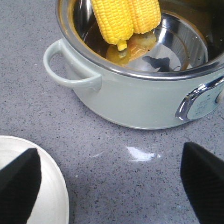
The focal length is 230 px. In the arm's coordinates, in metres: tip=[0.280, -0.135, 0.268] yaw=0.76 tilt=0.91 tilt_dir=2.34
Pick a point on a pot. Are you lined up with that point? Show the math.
Pot: pixel (143, 103)
Where the gripper would land if lowered straight down: (108, 206)
Gap right in the image ≈ 0.038 m
Gap up in the image ≈ 0.095 m
Image right, in the arm's axes = (cos(yaw), sin(yaw)) = (cos(0.76), sin(0.76)) = (0.725, 0.689)
Image up, in the arm's axes = (-sin(yaw), cos(yaw)) = (-0.689, 0.725)
Move = gap right × image right + gap up × image up = 0.038 × (0.725, 0.689) + 0.095 × (-0.689, 0.725) = (-0.038, 0.095) m
Goal = tip + move = (0.280, -0.135) + (-0.038, 0.095) = (0.242, -0.040) m
Length of the move = √((-0.038)² + 0.095²) = 0.102 m
Lined up (within 0.02 m)? 0.102 ≥ 0.02, so no
